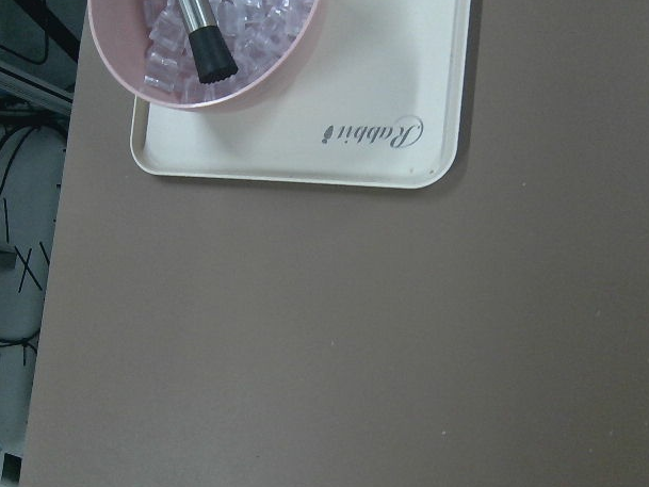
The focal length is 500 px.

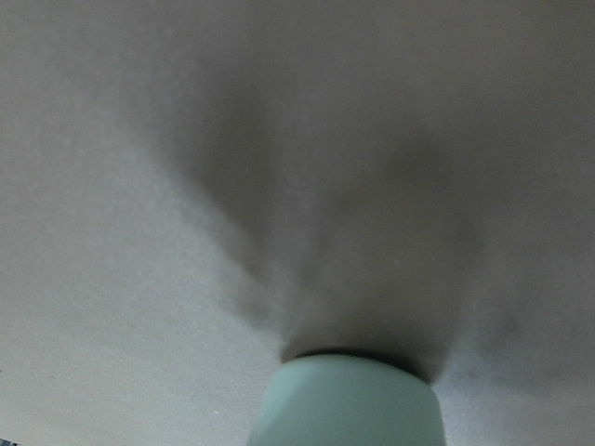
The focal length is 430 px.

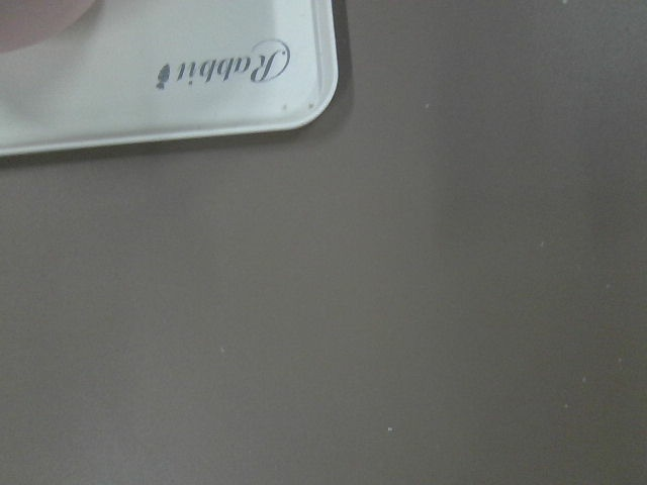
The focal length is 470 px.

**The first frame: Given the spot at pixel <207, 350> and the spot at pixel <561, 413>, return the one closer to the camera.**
The spot at pixel <561, 413>

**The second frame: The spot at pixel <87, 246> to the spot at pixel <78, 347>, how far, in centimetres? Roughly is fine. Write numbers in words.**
Ten centimetres

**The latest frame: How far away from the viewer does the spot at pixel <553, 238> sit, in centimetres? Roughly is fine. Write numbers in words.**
Twenty-nine centimetres

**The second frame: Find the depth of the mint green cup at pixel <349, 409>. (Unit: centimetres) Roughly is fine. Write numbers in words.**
Twelve centimetres

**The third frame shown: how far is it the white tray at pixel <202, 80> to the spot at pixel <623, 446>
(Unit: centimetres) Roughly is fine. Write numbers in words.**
Thirty-five centimetres

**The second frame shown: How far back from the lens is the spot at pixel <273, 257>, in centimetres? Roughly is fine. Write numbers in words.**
Ten centimetres

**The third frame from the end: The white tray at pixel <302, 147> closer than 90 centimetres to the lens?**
Yes

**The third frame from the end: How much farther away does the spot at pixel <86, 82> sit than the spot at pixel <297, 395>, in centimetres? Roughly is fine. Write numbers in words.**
Eight centimetres

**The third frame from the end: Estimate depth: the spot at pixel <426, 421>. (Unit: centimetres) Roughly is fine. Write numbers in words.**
Forty-one centimetres

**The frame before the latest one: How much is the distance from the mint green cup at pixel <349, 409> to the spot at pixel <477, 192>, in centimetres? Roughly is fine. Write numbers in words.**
Seven centimetres

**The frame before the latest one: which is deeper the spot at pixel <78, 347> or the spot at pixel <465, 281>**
The spot at pixel <78, 347>

